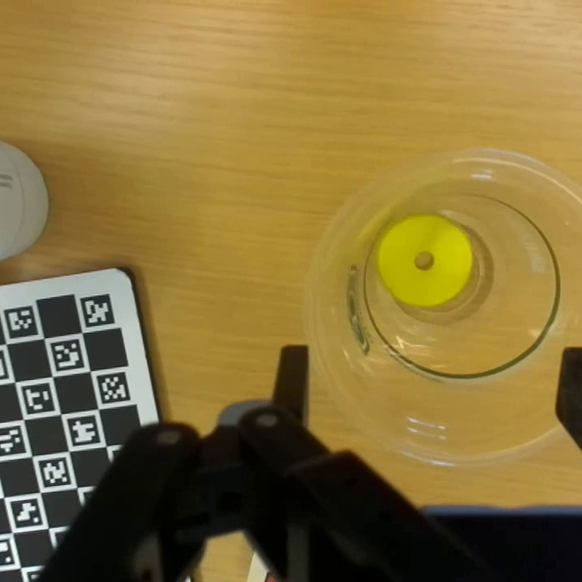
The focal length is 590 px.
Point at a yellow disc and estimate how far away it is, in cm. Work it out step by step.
Position in the image: (423, 247)
Opposite edges: (377, 261), (473, 261)
Size in pixels = 473 - 377 = 96 px
True size ≈ 3.1 cm
Depth = focal length · true size / size in pixels = 590 · 3.1 / 96 = 19.1 cm
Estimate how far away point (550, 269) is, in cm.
27.2
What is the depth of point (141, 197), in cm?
28.8
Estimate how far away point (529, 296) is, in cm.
27.4
